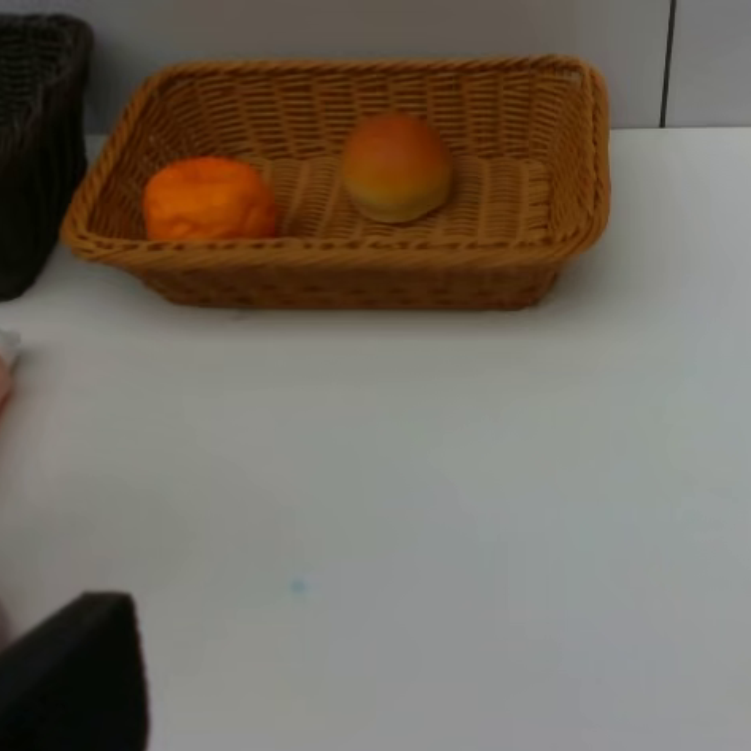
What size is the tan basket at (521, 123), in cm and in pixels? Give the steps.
Actual span ≈ 29.1 cm
Edges: (77, 189), (609, 180)
Apparent span = sqrt((609 - 77)^2 + (189 - 180)^2) = 532 px
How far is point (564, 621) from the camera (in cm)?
40.9
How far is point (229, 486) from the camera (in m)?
0.47
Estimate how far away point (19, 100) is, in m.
0.63
